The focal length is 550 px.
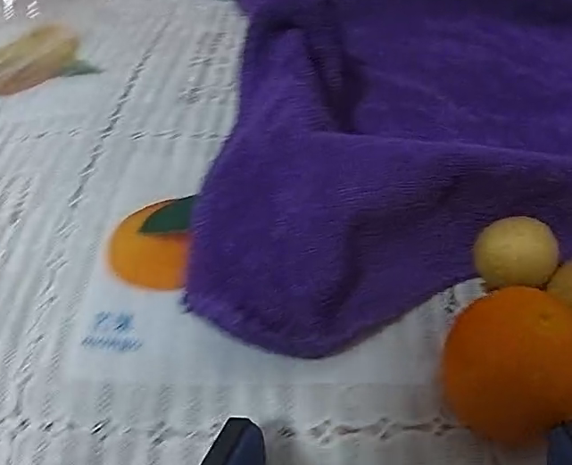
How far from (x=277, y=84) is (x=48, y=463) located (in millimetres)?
130

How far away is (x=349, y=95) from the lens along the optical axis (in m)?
0.222

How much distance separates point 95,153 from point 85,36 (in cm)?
11.5

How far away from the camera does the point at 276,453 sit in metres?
0.123

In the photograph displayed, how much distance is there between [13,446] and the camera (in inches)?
4.78

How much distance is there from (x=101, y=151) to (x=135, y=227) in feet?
0.158

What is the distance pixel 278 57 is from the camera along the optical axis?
190 millimetres

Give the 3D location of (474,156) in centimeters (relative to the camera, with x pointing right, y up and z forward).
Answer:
(5.2, 2.2, 14.6)

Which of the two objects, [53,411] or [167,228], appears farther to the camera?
[167,228]

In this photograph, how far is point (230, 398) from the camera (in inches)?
5.22

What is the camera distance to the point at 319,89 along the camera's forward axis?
18.4cm

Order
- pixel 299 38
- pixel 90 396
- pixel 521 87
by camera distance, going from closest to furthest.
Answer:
1. pixel 90 396
2. pixel 299 38
3. pixel 521 87

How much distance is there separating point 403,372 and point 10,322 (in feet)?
0.377

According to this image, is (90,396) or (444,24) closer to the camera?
(90,396)

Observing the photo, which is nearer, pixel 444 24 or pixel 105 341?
pixel 105 341

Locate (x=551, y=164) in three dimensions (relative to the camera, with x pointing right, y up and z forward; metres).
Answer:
(0.077, 0.021, 0.147)

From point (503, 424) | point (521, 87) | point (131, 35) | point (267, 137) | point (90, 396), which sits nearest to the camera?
point (503, 424)

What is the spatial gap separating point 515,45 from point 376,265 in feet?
0.688

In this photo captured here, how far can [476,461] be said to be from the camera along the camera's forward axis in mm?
119

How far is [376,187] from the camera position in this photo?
0.143 metres

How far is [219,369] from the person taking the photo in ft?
0.453

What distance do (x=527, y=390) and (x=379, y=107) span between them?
0.145m

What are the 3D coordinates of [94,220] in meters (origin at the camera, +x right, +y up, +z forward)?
(-0.064, 0.005, 0.176)
